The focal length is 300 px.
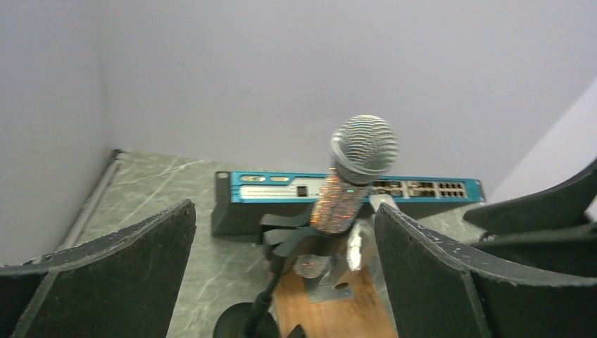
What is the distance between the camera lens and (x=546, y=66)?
759mm

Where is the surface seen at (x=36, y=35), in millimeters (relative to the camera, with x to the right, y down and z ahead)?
(-378, -196, 435)

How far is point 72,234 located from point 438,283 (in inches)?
27.40

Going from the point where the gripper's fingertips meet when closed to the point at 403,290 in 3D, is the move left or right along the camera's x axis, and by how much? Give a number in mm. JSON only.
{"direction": "right", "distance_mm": 44}

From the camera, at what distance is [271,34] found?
65.7 centimetres

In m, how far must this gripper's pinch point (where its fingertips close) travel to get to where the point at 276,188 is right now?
0.27

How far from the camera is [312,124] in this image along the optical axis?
31.87 inches

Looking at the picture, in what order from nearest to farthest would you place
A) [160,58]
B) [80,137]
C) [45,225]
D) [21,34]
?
1. [21,34]
2. [45,225]
3. [80,137]
4. [160,58]

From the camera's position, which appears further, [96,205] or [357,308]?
[96,205]

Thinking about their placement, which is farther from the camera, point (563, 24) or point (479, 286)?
point (563, 24)

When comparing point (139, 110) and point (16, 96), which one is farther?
point (139, 110)

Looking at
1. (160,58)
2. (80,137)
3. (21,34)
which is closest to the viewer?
(21,34)

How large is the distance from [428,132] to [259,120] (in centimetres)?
47.3

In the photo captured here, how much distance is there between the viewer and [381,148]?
10.36 inches

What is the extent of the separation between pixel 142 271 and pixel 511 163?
3.711ft

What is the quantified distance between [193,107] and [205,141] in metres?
0.10

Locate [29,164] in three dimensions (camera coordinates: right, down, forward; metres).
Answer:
(-0.406, -0.010, 0.454)

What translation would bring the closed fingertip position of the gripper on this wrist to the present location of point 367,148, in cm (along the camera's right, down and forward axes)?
(6.7, -3.7, 11.6)

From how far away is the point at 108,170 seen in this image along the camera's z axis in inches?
29.22

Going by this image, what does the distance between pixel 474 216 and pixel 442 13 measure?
55.1 cm

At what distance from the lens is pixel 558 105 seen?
0.84m

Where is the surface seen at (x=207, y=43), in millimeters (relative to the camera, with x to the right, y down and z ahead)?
(-196, -277, 656)

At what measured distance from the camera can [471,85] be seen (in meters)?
0.78

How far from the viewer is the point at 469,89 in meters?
0.78

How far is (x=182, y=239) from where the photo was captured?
13.2 cm

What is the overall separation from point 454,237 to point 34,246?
3.125 feet

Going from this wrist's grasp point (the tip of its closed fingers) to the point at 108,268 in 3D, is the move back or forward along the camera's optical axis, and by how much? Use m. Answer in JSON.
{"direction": "back", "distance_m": 0.069}
